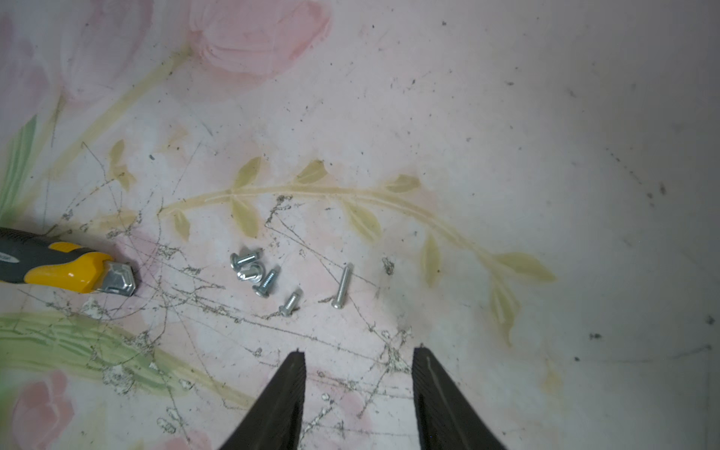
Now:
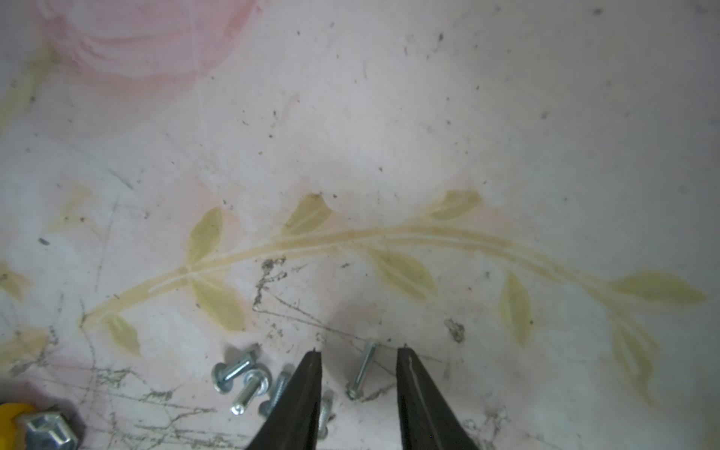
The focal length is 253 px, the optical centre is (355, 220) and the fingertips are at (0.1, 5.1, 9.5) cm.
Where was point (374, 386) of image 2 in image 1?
[329, 293]
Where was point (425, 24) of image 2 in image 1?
[406, 73]
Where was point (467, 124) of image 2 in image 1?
[420, 136]
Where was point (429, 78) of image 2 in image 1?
[402, 104]
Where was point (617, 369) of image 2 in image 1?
[490, 316]
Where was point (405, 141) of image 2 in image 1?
[380, 139]
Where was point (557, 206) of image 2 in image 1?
[467, 198]
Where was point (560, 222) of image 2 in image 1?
[467, 208]
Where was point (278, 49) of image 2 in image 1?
[317, 71]
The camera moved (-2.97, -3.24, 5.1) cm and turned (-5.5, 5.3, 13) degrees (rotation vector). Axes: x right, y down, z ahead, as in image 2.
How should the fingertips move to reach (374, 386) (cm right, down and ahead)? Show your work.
Match in image 1: (329, 293)
Lens distortion: small
Corrected for the turn = (329, 293) rotated by (5.5, -5.3, -13) degrees = (320, 275)
Disparity in y = 275 - 386 = -111 px
Pixels from centre = 275 - 220 = 55 px
Depth = (focal length * move down - pixels from centre * move ahead) / disparity = (253 * (-3.24) - 55 * 5.1) / (-111) = (-819.72 - 280.5) / (-111) = -1100.22 / (-111) = 9.9 cm
Right of the camera ≈ 0.7 cm
Down from the camera ≈ 6.1 cm
From the fingertips = (right, down, depth) - fingertips = (0.7, 6.1, 9.9) - (0.1, 5.1, 9.5) = (0.6, 1.0, 0.4) cm
Between the fingers? maybe
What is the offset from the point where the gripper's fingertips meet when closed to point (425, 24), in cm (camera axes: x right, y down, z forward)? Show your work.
Match in image 1: (406, 73)
Lens distortion: small
Corrected for the turn = (406, 73) rotated by (5.5, -5.3, -13) degrees = (346, 34)
Disparity in x = 346 - 425 = -79 px
Pixels from centre = 346 - 355 = -9 px
Depth = (focal length * move right - pixels from centre * move ahead) / disparity = (253 * (-2.97) - (-9) * 5.1) / (-79) = (-751.41 - (-45.9)) / (-79) = -705.51 / (-79) = 8.9 cm
Right of the camera ≈ 2.5 cm
Down from the camera ≈ -6.4 cm
From the fingertips = (right, down, depth) - fingertips = (2.5, -6.4, 8.9) - (0.1, 5.1, 9.5) = (2.4, -11.5, -0.6) cm
Between the fingers? no
